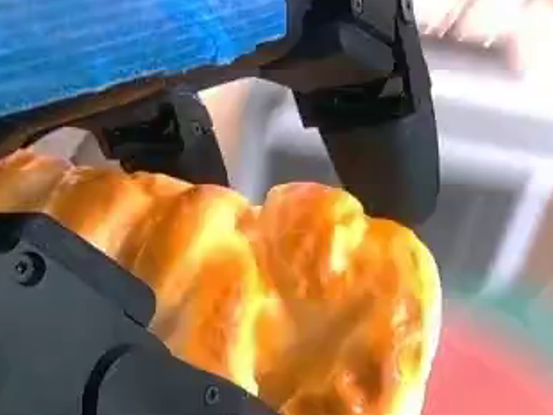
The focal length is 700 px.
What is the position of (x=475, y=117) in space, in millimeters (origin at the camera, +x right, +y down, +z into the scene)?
(317, -144, 1117)

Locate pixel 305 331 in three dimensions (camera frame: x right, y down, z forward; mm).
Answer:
(5, 22, 125)

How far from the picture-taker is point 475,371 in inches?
14.49

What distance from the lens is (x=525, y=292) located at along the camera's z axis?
62.5cm

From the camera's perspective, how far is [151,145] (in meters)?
0.152

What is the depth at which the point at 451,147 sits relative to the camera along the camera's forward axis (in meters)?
1.149

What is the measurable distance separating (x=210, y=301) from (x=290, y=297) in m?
0.014

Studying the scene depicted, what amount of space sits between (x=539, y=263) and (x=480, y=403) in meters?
2.068

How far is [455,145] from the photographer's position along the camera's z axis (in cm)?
114.6

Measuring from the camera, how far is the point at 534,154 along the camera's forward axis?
1.151 m

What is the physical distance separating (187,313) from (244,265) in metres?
0.014

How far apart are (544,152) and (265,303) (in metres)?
1.120

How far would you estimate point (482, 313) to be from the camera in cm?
58.0

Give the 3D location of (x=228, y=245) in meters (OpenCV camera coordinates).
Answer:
(-0.009, 0.007, 0.131)

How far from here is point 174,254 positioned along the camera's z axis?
125 millimetres

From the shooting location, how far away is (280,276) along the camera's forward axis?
0.127m
